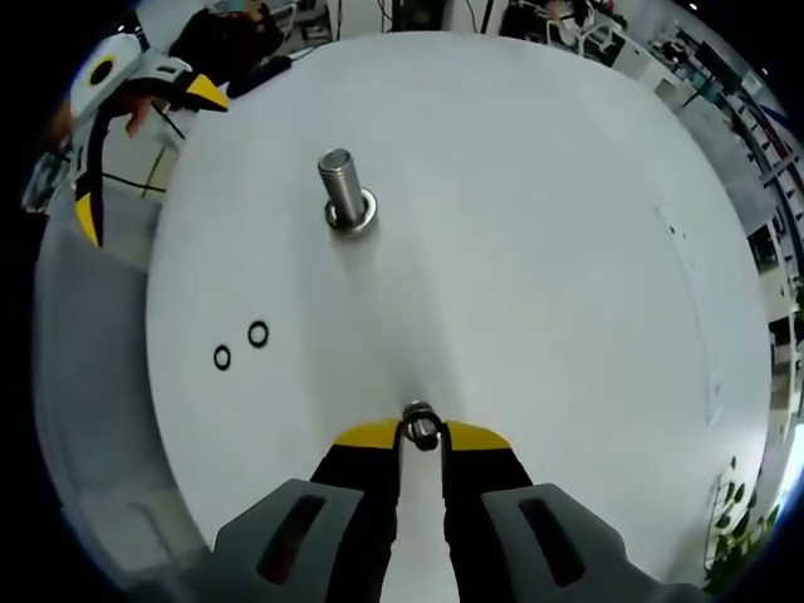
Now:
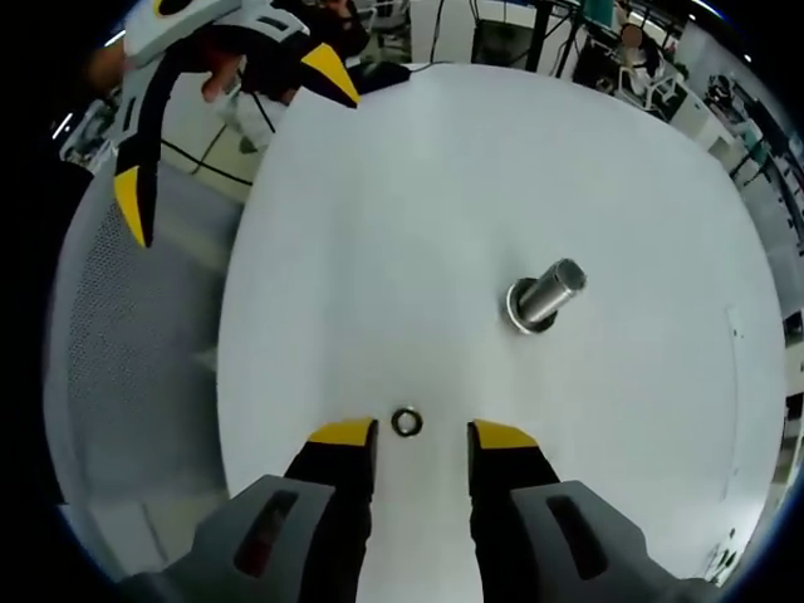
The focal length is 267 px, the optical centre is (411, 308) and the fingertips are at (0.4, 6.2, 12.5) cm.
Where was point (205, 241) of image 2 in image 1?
[133, 243]
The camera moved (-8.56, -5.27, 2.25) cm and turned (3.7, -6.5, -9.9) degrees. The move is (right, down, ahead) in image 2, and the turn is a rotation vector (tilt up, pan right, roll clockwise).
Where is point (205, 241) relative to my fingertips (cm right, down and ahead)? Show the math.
In image 1: (133, 243)
Lens distortion: too large to triangulate
Depth ≈ 18.1 cm
Right of the camera ≈ -18.4 cm
Down from the camera ≈ -5.9 cm
Offset = (right, down, depth) - fingertips = (-18.4, -5.9, 18.1) - (0.4, 6.2, 12.5) = (-18.8, -12.1, 5.6) cm
Would the fingertips close on that exact spot? no
